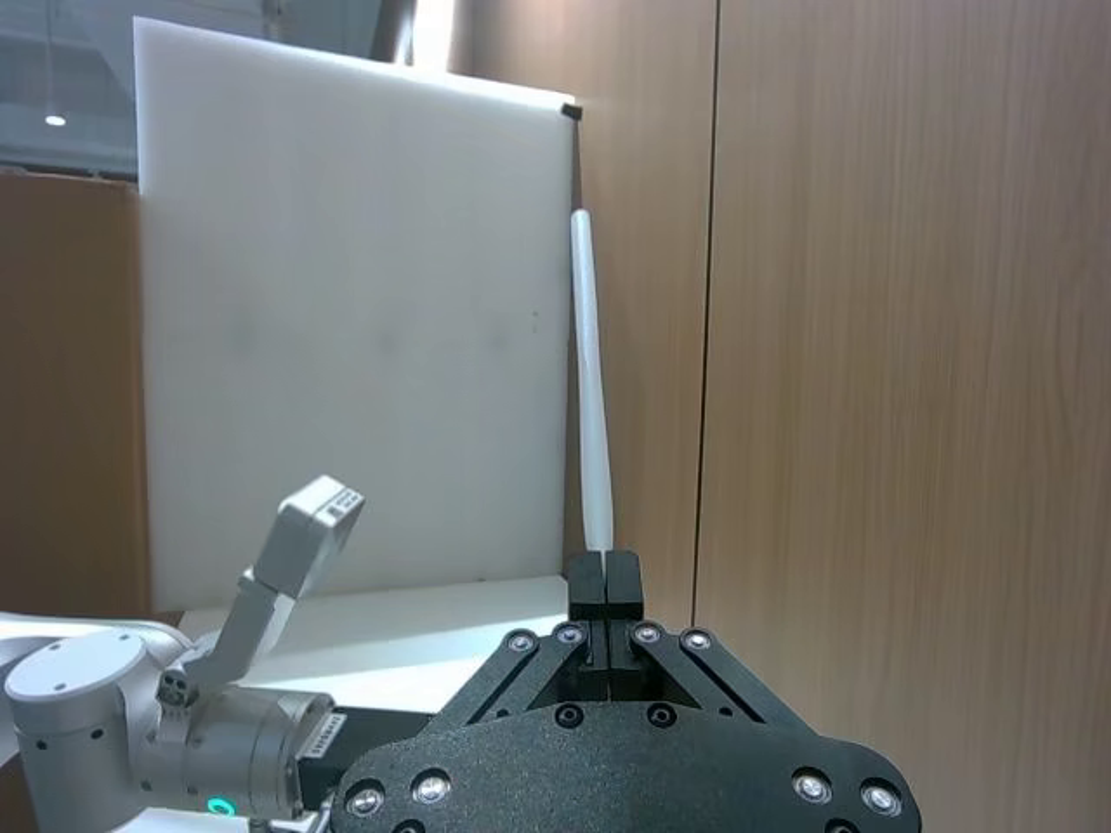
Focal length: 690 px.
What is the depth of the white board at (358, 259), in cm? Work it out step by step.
Actual size ≈ 67.4 cm
Edges: (353, 60), (368, 589)
Size in pixels = √((368 − 353)² + (589 − 60)²) = 529 px
Distance = focal length × actual size / size in pixels = 690 × 67.4 / 529 = 87.9 cm
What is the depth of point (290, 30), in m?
2.778
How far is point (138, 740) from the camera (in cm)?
31.6
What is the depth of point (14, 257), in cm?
70.8
